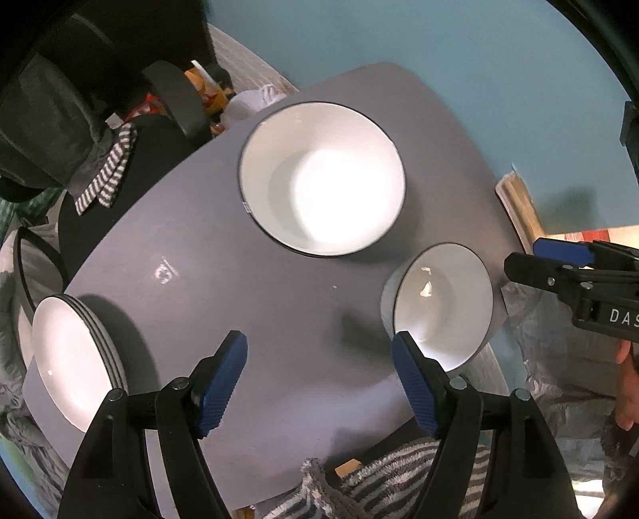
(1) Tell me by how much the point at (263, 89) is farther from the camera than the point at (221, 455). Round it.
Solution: Around 30 centimeters.
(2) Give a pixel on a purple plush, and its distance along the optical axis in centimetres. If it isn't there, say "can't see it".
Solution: can't see it
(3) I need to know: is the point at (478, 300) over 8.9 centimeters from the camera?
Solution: Yes.
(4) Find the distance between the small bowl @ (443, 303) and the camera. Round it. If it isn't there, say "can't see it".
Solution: Around 23 centimeters.
